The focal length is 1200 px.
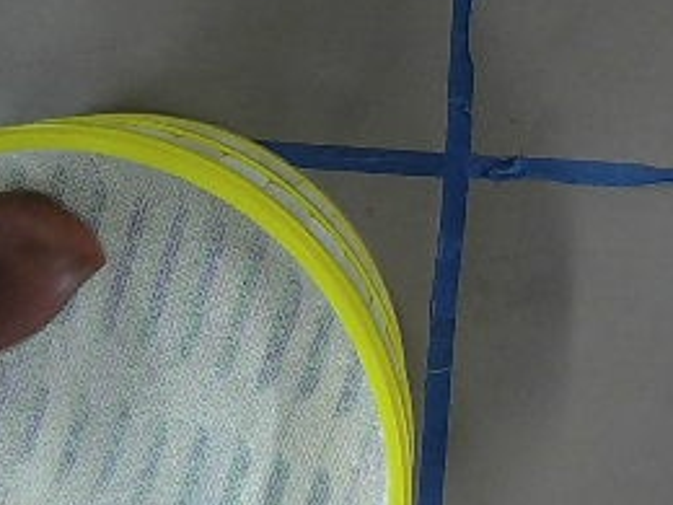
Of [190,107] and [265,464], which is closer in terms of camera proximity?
[265,464]

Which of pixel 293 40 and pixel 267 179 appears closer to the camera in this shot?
pixel 267 179

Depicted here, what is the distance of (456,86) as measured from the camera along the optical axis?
0.47 meters

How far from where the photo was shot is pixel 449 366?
0.49 meters

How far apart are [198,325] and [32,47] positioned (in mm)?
149

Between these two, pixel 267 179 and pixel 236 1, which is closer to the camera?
pixel 267 179

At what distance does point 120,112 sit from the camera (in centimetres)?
48.3

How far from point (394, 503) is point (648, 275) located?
165 mm

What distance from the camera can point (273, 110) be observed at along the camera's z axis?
0.48 m

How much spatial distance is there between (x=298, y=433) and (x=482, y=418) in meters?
0.11

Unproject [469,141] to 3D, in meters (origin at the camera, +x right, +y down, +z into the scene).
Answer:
(0.053, -0.045, 0.478)

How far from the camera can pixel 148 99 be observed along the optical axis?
48.1cm

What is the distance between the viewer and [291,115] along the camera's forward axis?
1.573 ft

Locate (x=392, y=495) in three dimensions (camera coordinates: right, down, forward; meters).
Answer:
(0.017, 0.076, 0.380)

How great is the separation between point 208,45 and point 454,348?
15.7 cm

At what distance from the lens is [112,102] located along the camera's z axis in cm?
48.2

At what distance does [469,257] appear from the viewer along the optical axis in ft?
1.59

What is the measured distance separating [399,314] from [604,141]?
0.11m

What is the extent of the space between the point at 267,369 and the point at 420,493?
12.4 cm

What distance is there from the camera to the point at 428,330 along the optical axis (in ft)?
1.61

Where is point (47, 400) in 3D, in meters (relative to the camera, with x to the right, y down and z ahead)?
(-0.098, 0.050, 0.414)
